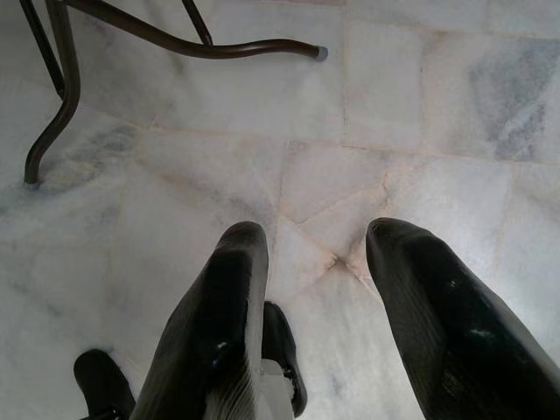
sensor-to-point (315, 138) distance: 66.1 cm
distance camera to the marble floor located at (420, 115): 67.0 cm
distance camera to point (150, 168): 66.4 cm
point (61, 362) depth value: 61.7 cm
